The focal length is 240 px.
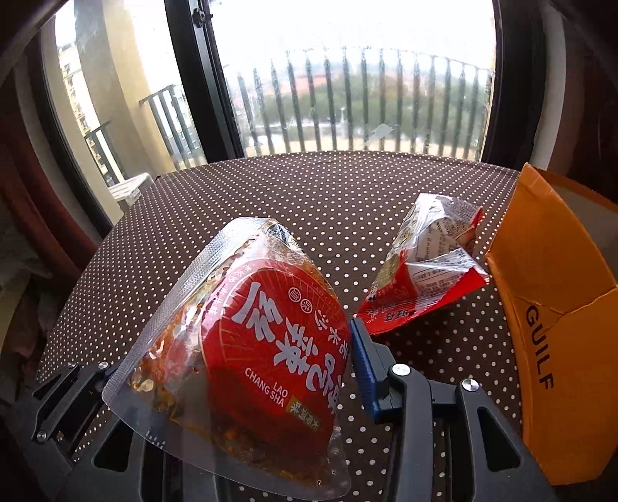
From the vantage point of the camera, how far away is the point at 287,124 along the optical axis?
1.892ft

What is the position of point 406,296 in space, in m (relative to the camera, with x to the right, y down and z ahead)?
(0.066, 0.019, 0.150)

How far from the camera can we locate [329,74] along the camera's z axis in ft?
1.471

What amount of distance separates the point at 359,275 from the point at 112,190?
192.3cm

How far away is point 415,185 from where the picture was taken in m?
0.311

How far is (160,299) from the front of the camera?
9.13 inches

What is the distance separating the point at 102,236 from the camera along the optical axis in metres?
0.934

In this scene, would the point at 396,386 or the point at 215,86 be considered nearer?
the point at 396,386

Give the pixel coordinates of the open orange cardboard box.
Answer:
(556, 309)

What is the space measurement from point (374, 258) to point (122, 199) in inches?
63.03

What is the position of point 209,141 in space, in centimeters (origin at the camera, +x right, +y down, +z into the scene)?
(-26.0, -33.6, 53.9)

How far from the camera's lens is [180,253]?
27.6cm

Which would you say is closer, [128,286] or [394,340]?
[394,340]

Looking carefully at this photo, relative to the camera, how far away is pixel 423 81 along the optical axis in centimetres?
41.2

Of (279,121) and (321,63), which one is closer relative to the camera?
(321,63)

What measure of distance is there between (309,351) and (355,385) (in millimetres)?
106

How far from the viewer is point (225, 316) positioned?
60 mm

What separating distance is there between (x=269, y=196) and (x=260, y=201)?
1.5 centimetres
